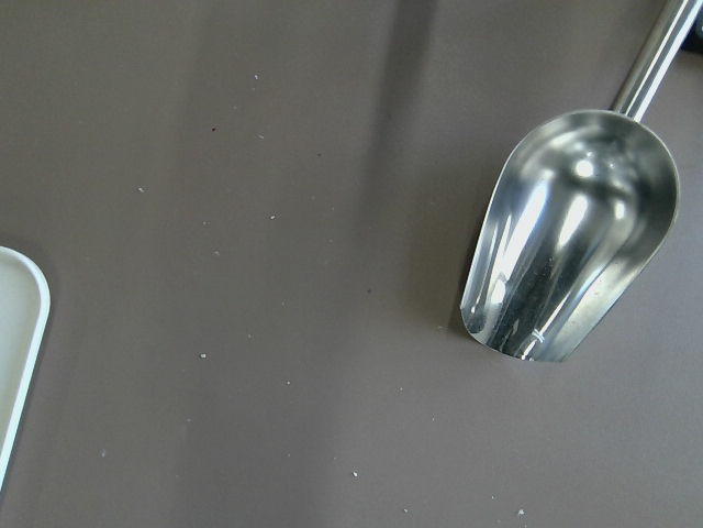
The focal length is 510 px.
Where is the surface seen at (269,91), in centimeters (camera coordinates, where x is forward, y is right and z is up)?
(32.7, -5.3, 11.0)

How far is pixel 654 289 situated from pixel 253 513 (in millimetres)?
282

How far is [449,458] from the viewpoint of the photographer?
309 millimetres

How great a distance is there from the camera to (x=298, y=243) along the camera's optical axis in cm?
31.9

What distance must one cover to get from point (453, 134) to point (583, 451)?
21.1cm

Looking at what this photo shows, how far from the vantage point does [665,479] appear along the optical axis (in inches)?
12.10

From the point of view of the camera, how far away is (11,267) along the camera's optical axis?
12.44 inches

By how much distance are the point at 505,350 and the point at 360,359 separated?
8.7 centimetres

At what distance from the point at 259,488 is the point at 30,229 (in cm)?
21.7

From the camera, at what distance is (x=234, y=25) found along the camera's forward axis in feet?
1.083

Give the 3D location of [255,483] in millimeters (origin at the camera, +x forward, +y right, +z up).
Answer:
(309, -59, -134)

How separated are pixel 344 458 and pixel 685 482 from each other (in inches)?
8.20

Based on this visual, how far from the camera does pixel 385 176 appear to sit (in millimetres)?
322

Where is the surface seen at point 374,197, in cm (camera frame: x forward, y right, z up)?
(32.1, 1.3, 4.1)

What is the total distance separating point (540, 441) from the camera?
31.0 cm

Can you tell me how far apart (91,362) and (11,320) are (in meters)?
0.056

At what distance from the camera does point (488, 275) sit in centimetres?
29.5

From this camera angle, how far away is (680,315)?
0.315 m
